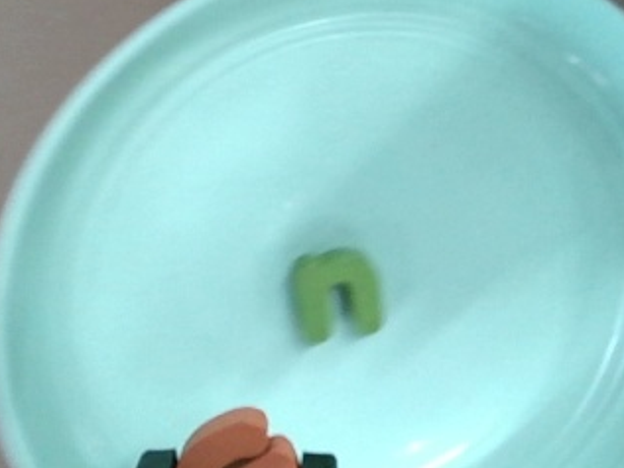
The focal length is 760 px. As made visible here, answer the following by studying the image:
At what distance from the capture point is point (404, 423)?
230 millimetres

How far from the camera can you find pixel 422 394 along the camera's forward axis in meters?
0.23

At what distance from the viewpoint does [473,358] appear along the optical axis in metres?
0.23

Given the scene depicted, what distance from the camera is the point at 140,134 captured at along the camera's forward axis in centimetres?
18.9

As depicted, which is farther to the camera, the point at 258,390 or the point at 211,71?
the point at 258,390

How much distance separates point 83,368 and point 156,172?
0.06 metres

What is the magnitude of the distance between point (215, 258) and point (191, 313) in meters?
0.02

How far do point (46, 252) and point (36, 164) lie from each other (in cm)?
2.8

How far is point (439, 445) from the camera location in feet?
0.77

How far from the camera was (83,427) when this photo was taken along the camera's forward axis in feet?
0.68

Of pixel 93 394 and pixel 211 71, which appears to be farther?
pixel 93 394

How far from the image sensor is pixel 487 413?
0.767 feet

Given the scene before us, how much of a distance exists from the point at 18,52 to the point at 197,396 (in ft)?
0.34

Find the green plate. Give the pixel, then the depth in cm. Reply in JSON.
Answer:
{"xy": [544, 142], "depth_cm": 20.8}

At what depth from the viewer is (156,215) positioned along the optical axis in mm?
198

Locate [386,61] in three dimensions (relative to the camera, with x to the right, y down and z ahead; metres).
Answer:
(0.019, -0.044, 0.195)

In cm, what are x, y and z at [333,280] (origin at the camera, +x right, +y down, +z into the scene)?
(0.6, 1.2, 20.7)

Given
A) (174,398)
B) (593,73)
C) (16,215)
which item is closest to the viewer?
(16,215)
